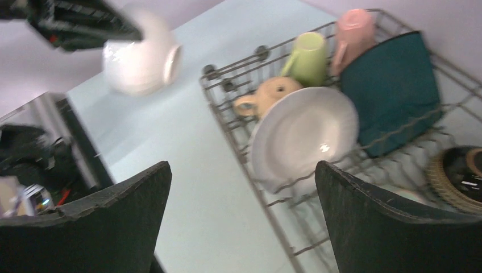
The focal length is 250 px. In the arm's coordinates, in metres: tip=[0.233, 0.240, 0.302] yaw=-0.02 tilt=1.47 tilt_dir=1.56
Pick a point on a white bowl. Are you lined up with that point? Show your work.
White bowl: pixel (305, 133)
Where the gripper would land if lowered straight down: (268, 248)
Error right in the image ≈ 0.073 m
Error up in the image ≈ 0.153 m
Image right, in the arm's axes = (cos(yaw), sin(yaw)) = (cos(-0.02), sin(-0.02)) = (1.000, -0.020)
Image up, in the arm's axes = (-sin(yaw), cos(yaw)) = (0.020, 1.000)
Move = error right · image right + error up · image up = 0.073 · (1.000, -0.020) + 0.153 · (0.020, 1.000) = (0.076, 0.152) m
New position = tip + move = (0.233, 0.240) + (0.076, 0.152) = (0.309, 0.392) m
Distance to move = √(0.076² + 0.152²) = 0.170 m
Lined up (within 0.02 m)? 0.170 ≥ 0.02, so no
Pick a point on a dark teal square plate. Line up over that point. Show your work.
Dark teal square plate: pixel (389, 83)
Where the gripper would land if lowered straight down: (268, 248)
Error right in the image ≈ 0.221 m
Error up in the image ≈ 0.230 m
Image right, in the arm's axes = (cos(yaw), sin(yaw)) = (cos(-0.02), sin(-0.02)) = (1.000, -0.020)
Image up, in the arm's axes = (-sin(yaw), cos(yaw)) = (0.020, 1.000)
Move = error right · image right + error up · image up = 0.221 · (1.000, -0.020) + 0.230 · (0.020, 1.000) = (0.226, 0.226) m
New position = tip + move = (0.233, 0.240) + (0.226, 0.226) = (0.459, 0.466) m
Distance to move = √(0.226² + 0.226²) = 0.320 m
Lined up before moving (within 0.02 m)? 0.320 ≥ 0.02, so no
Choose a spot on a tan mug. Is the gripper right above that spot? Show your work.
Tan mug: pixel (252, 104)
Where the gripper would land if lowered straight down: (268, 248)
Error right in the image ≈ -0.013 m
Error up in the image ≈ 0.243 m
Image right, in the arm's axes = (cos(yaw), sin(yaw)) = (cos(-0.02), sin(-0.02)) = (1.000, -0.020)
Image up, in the arm's axes = (-sin(yaw), cos(yaw)) = (0.020, 1.000)
Move = error right · image right + error up · image up = -0.013 · (1.000, -0.020) + 0.243 · (0.020, 1.000) = (-0.008, 0.243) m
New position = tip + move = (0.233, 0.240) + (-0.008, 0.243) = (0.225, 0.483) m
Distance to move = √((-0.008)² + 0.243²) = 0.243 m
Lined up (within 0.02 m)? 0.243 ≥ 0.02, so no
